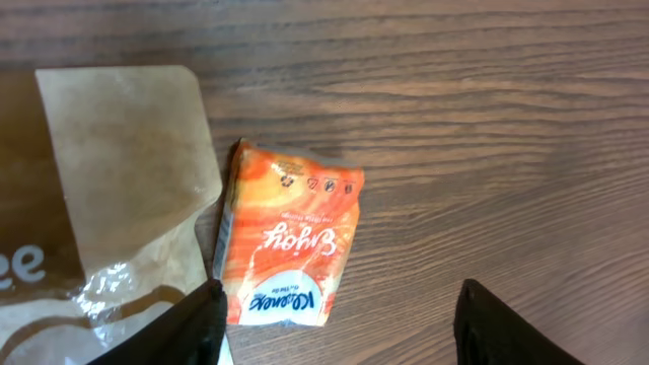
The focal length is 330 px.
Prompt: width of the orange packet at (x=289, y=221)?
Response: Around 58mm, I'd say.

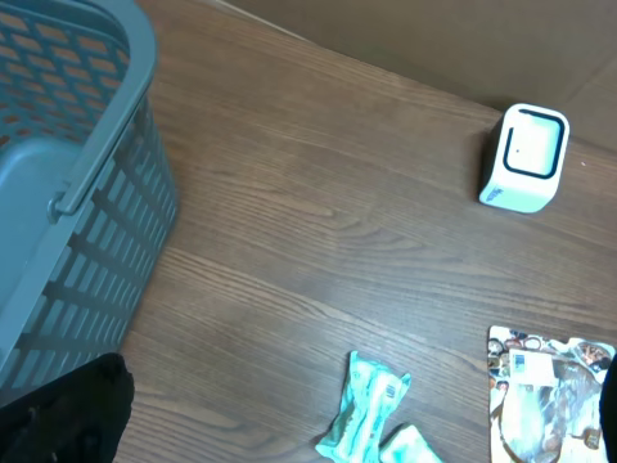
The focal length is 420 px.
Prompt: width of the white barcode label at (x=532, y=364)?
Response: Around 40mm, I'd say.

